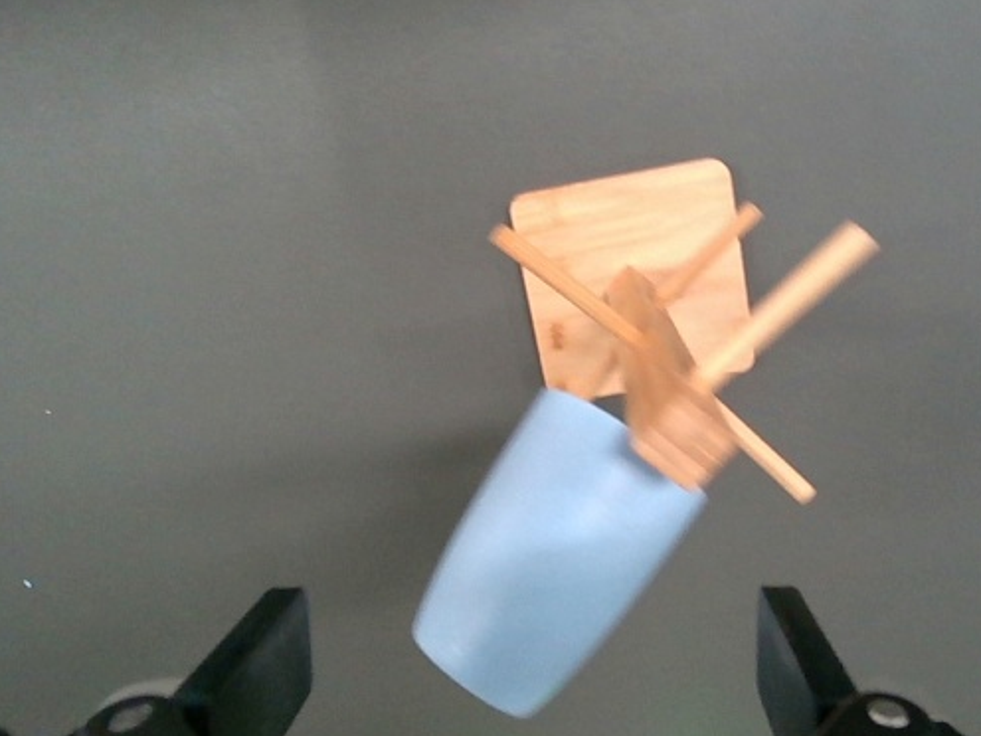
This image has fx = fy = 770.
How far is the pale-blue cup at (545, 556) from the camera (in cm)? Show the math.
Physical size ≈ 10.5 cm
Edge pixels: (457, 682), (628, 439)
Size in pixels = √((628 − 457)² + (682 − 439)²) = 297 px
Distance from the camera = focal length × physical size / size in pixels = 770 × 10.5 / 297 = 27.2 cm
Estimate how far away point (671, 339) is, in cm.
35.2
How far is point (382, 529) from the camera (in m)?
0.631
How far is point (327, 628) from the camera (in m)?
0.651
